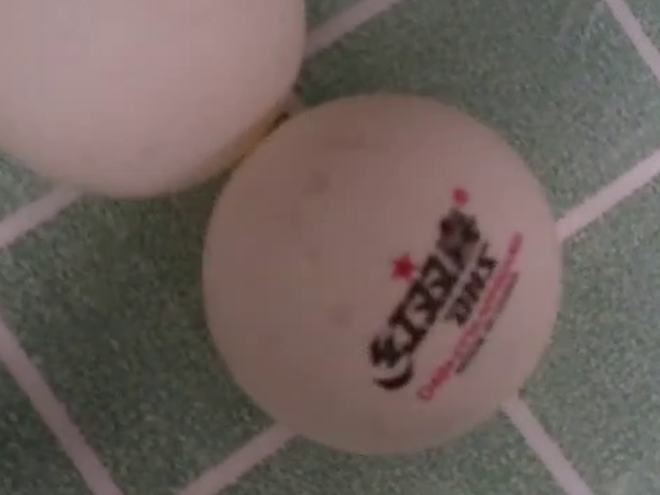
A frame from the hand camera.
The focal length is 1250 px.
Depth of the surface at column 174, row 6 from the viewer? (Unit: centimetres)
~12.6 centimetres
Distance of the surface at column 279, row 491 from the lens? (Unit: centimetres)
~15.1 centimetres
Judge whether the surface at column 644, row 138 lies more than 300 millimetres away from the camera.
no
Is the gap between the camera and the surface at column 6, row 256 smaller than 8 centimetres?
no
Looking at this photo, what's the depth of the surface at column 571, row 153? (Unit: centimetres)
~17.1 centimetres
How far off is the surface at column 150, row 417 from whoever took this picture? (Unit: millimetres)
~150 millimetres
